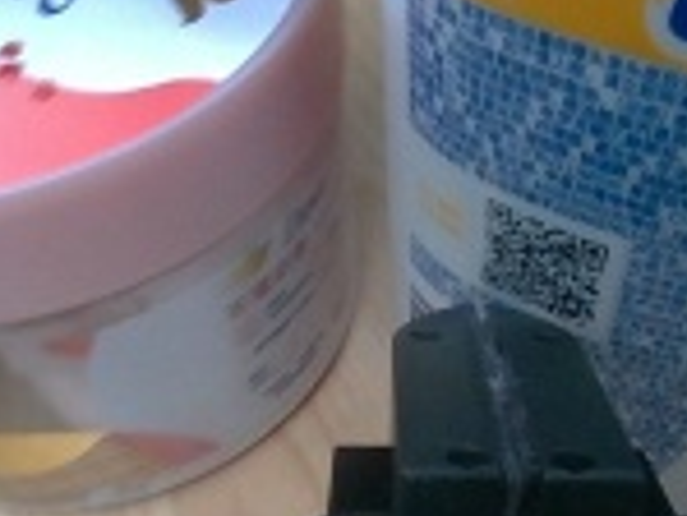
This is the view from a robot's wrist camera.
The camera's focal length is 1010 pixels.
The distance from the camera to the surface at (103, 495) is 6 in.
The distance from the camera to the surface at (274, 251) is 5 in.
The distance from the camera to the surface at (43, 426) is 5 in.
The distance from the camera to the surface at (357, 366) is 7 in.
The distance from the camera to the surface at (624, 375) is 4 in.
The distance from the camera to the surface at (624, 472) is 3 in.
